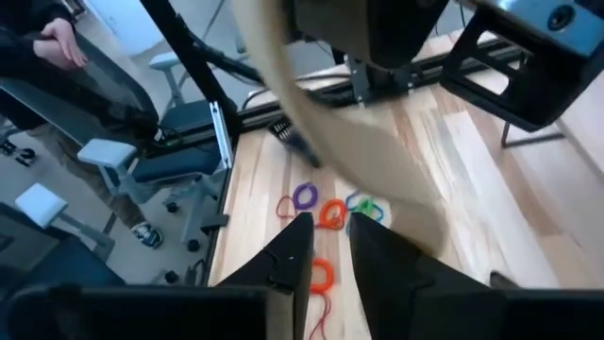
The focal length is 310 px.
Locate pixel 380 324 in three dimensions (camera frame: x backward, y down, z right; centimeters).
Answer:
(-7.5, 3.8, 1.9)

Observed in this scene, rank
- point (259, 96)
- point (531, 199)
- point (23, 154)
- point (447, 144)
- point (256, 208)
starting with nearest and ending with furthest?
point (531, 199) < point (447, 144) < point (256, 208) < point (259, 96) < point (23, 154)

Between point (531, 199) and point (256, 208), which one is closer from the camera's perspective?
point (531, 199)

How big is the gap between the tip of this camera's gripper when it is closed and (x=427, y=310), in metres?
0.058

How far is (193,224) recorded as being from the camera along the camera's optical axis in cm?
172.7

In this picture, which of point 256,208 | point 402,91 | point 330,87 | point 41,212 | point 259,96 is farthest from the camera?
point 41,212

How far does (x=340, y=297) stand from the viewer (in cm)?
43.1

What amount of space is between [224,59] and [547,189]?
60.0 centimetres

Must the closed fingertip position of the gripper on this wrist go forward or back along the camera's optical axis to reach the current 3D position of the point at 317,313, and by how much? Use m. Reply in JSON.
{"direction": "forward", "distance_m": 0.319}

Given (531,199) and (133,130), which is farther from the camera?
(133,130)

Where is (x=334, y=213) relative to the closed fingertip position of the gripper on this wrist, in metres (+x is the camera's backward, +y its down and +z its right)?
(-0.414, 0.054, 0.044)

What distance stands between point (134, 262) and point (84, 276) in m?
0.704

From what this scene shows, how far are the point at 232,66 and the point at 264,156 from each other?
19.9 cm

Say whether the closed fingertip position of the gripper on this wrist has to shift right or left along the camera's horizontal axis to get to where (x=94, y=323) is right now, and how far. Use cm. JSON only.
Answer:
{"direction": "left", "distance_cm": 3.5}

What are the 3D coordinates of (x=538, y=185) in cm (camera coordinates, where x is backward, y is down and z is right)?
(-43.9, 2.0, 34.1)

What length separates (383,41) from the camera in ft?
0.236

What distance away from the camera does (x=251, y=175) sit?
2.148 ft

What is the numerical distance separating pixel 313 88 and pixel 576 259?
0.597 meters

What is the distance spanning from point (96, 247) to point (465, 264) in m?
1.351

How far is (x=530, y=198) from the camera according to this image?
1.413ft

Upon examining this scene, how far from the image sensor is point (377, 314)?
7.8cm

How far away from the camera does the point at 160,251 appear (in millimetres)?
1696

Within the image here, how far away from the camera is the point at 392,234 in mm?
83

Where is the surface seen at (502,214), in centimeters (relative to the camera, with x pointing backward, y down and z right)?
(-43.0, 6.1, 28.3)

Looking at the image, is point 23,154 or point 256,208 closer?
point 256,208

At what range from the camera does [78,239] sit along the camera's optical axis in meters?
1.202

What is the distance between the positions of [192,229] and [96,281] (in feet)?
2.290
